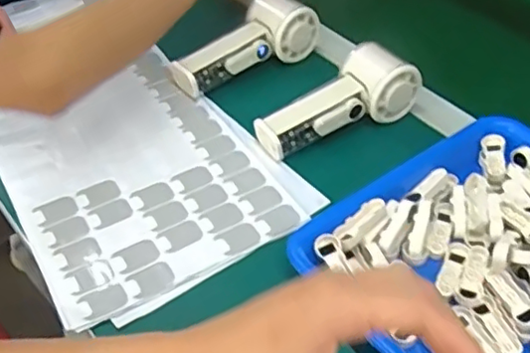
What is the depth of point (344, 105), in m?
0.539
